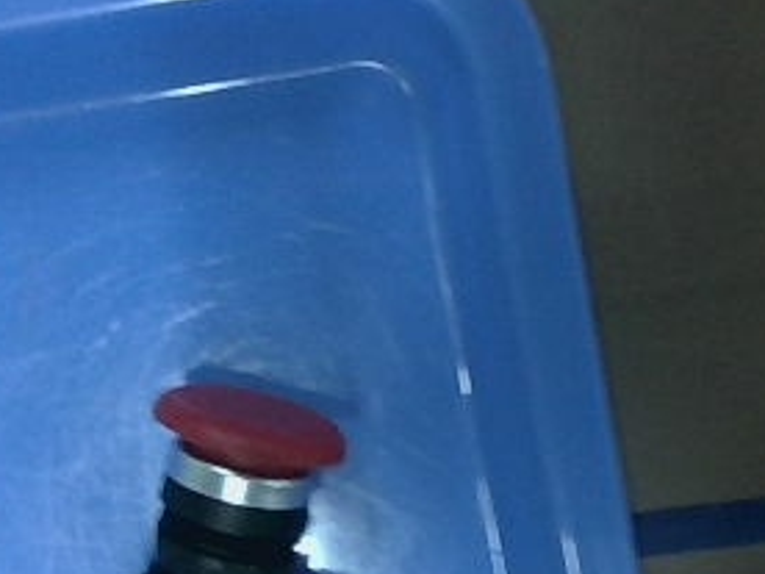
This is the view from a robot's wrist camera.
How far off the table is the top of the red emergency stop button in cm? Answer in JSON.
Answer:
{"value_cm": 3.3}
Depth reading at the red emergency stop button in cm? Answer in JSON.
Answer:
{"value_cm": 24.4}
